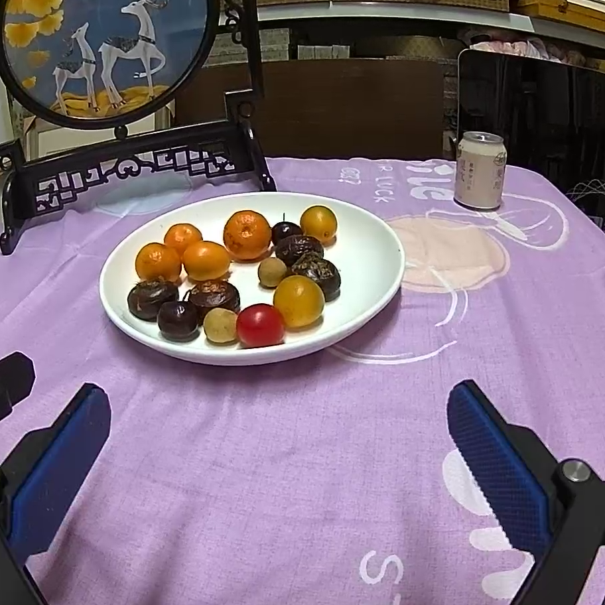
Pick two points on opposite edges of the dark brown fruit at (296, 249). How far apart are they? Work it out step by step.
Real span ~ 3.7 cm
Edges: (276, 256), (319, 242)
Apparent span = sqrt((319 - 276)**2 + (256 - 242)**2) = 45 px
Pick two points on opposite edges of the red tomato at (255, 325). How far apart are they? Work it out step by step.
Real span ~ 3.2 cm
Edges: (236, 327), (284, 323)
Apparent span = sqrt((284 - 236)**2 + (327 - 323)**2) = 48 px
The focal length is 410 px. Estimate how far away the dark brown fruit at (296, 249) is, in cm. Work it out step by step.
Depth = focal length * real span / apparent span = 410 * 3.7 / 45 = 33.7 cm
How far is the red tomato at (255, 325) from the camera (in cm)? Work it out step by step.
Depth = focal length * real span / apparent span = 410 * 3.2 / 48 = 27.3 cm
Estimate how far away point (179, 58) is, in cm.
47.7
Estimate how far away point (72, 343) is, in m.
0.299
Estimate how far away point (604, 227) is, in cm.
98.8
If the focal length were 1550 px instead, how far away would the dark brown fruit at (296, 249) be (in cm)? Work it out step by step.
Depth = focal length * real span / apparent span = 1550 * 3.7 / 45 = 127.4 cm
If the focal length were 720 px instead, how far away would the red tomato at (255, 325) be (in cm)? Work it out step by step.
Depth = focal length * real span / apparent span = 720 * 3.2 / 48 = 48.0 cm
